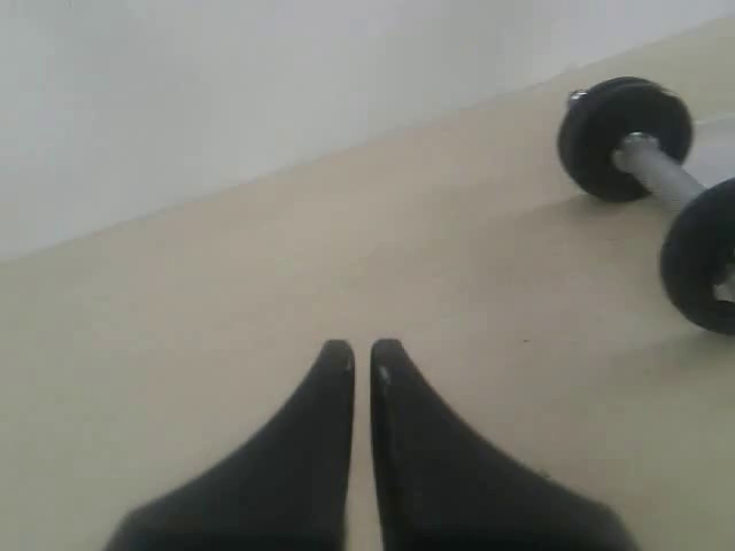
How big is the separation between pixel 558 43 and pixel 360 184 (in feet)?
0.826

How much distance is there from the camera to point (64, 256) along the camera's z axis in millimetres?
550

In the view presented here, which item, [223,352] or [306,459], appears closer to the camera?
[306,459]

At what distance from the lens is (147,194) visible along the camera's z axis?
0.535 meters

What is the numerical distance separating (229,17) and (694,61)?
42.0 centimetres

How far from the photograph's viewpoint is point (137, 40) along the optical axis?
46.4cm

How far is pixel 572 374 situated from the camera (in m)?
0.265

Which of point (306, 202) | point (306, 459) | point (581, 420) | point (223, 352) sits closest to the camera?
point (306, 459)

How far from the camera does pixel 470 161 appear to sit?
18.29 inches

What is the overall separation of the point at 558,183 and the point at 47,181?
16.90 inches

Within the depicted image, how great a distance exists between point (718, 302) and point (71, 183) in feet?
1.634

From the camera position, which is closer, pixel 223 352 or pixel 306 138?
pixel 223 352

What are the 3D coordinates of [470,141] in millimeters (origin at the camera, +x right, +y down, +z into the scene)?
(91, -94, 492)

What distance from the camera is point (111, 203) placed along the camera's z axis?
53.1cm

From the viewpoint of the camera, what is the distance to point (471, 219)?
39.4 centimetres

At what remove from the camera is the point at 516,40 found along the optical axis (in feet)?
1.792

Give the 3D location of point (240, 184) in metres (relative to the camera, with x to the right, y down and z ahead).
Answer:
(-0.122, -0.064, 0.553)

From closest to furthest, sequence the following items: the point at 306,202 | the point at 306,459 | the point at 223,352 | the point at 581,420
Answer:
the point at 306,459
the point at 581,420
the point at 223,352
the point at 306,202

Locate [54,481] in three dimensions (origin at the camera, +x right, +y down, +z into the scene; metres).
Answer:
(-0.167, 0.124, 0.306)

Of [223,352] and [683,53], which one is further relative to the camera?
[683,53]

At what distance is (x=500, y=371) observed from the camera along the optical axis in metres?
0.279

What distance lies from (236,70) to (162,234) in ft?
0.535

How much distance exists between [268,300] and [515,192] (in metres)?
0.190
